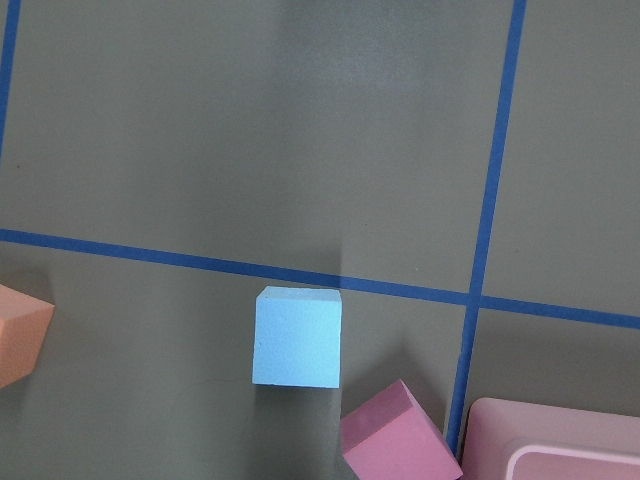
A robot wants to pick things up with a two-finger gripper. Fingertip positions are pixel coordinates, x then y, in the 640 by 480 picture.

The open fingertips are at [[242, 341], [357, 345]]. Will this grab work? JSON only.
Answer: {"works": true}

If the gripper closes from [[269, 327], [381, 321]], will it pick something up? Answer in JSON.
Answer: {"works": false, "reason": "finger_hits_object"}

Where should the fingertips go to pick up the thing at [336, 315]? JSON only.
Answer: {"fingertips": [[244, 330], [356, 333]]}

